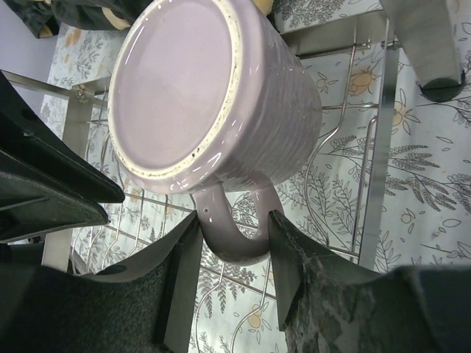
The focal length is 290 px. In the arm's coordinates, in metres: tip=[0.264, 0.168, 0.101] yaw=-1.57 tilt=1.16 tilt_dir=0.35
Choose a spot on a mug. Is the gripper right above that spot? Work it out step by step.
Mug: at (215, 110)
Going straight down, the gripper lands at: (314, 219)
Offset right in the image ~ 0.019 m (measured in the arm's xy plane; from this camera angle, the point appears left of the landing spot)
Offset up in the image ~ 0.040 m
Image right, in the arm's axes = (cos(yaw), sin(yaw)) = (cos(-1.57), sin(-1.57)) = (0.001, -1.000)
Image up, in the arm's axes = (-sin(yaw), cos(yaw)) = (1.000, 0.001)
Move = offset right * image right + offset up * image up = 0.019 * (0.001, -1.000) + 0.040 * (1.000, 0.001) = (0.040, -0.019) m
New position = tip + move = (0.264, 0.168) + (0.040, -0.019) = (0.304, 0.149) m
Distance to move = sqrt(0.040**2 + (-0.019)**2) = 0.044 m
Lined up (within 0.02 m)? 0.044 >= 0.02, so no
